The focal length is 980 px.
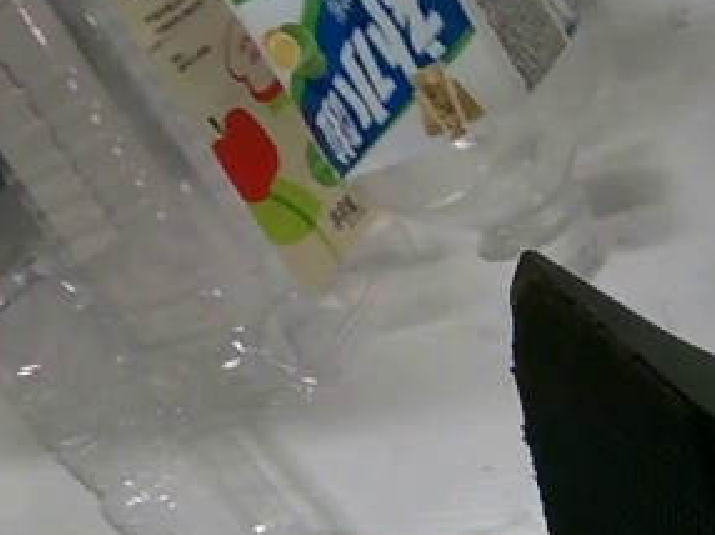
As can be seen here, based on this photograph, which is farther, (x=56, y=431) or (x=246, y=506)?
(x=246, y=506)

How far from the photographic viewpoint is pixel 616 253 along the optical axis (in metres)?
0.30

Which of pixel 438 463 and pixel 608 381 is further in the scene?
pixel 438 463

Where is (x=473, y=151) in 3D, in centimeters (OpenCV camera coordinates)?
(2.6, -2.6, 22.2)

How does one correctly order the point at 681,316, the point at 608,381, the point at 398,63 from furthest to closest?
1. the point at 681,316
2. the point at 398,63
3. the point at 608,381

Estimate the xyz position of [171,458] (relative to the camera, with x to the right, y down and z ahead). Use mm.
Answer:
(-84, 85, 443)

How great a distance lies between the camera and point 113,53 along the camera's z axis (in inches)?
10.00

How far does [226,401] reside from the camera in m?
0.44

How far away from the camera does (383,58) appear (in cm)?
21.6

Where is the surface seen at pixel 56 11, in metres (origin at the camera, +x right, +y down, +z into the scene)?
(-0.081, -0.069, 0.254)

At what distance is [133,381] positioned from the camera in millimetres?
432

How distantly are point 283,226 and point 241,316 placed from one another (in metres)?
0.04

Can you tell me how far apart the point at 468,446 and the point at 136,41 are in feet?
0.69

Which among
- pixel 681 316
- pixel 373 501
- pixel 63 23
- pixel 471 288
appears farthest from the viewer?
pixel 373 501

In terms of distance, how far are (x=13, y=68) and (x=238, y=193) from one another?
7.5cm

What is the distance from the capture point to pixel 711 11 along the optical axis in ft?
0.80

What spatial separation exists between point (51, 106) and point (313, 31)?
9.3cm

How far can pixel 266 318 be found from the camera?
0.30 m

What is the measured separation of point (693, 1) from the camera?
0.24 m

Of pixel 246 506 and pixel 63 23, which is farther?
pixel 246 506

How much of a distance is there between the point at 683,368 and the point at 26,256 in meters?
0.35

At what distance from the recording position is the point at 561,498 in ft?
0.42

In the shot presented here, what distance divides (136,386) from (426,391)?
13.6 cm
